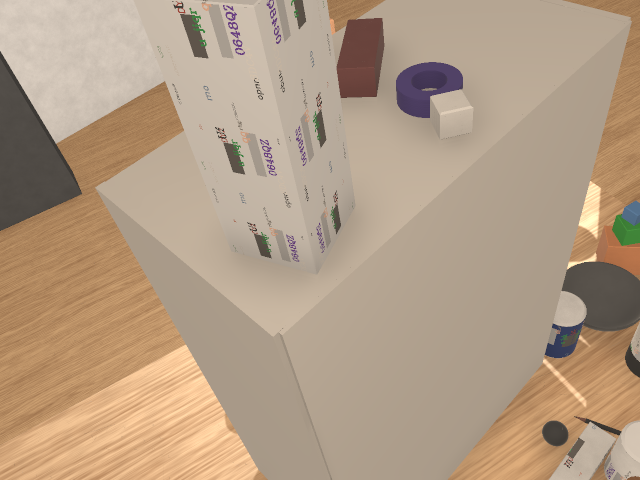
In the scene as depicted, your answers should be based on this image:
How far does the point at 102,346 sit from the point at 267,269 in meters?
1.987

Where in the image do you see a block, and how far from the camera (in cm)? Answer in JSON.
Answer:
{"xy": [626, 231], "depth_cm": 106.9}

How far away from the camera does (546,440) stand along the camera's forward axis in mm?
940

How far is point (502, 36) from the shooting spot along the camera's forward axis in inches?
23.11

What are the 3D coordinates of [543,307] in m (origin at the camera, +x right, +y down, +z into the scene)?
(0.328, 0.099, 0.860)

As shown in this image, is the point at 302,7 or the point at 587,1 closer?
the point at 302,7

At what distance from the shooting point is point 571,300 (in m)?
1.002

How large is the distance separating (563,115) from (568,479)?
592 mm

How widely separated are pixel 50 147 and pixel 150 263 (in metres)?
2.363

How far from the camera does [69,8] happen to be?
288.4cm

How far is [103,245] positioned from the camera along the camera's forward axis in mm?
2581

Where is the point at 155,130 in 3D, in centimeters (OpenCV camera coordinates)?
(-87.4, -58.2, 311.7)

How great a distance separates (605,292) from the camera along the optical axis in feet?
3.690

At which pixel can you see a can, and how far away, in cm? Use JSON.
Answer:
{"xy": [566, 326], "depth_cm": 97.5}

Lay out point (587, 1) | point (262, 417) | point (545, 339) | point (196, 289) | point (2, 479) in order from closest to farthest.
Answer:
point (196, 289) < point (262, 417) < point (545, 339) < point (2, 479) < point (587, 1)

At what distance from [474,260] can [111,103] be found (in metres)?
3.110

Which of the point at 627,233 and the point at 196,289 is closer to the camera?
the point at 196,289

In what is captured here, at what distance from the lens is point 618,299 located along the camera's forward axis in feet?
3.638

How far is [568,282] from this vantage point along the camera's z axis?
44.41 inches
